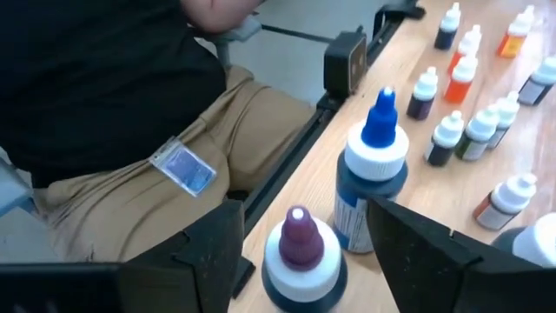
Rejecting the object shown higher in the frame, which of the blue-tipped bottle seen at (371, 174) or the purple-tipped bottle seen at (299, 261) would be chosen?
The purple-tipped bottle.
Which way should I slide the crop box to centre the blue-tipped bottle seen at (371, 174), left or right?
Right.
